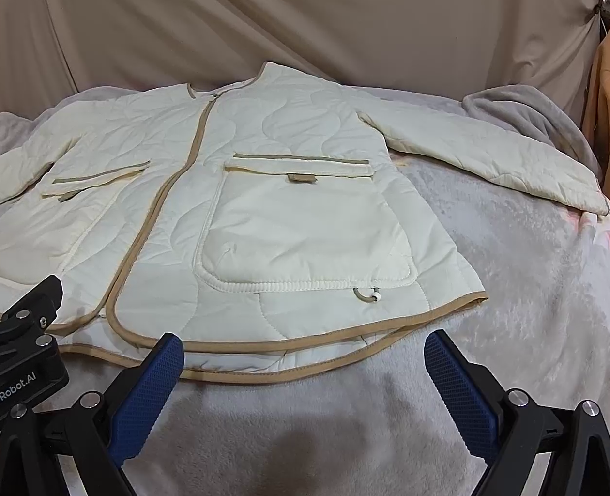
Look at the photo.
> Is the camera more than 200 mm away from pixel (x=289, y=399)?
no
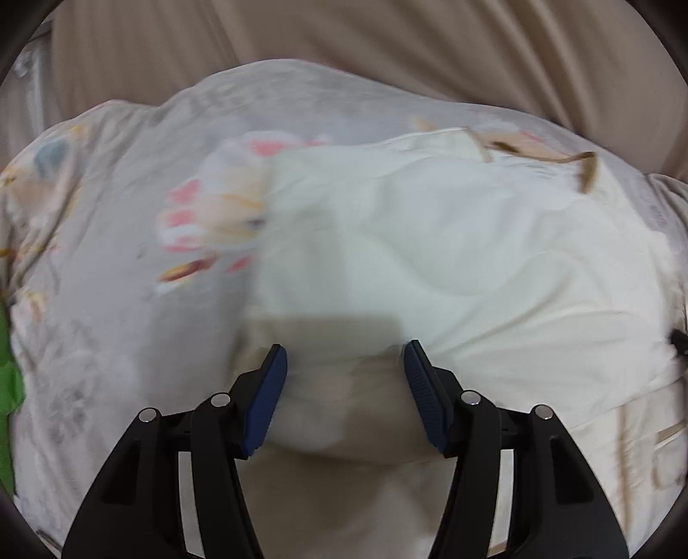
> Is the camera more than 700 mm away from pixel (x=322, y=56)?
no
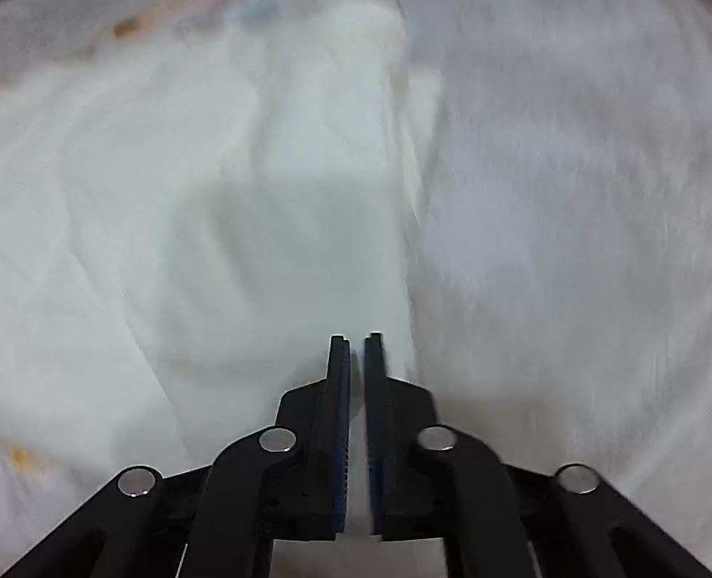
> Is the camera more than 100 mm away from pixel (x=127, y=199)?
yes
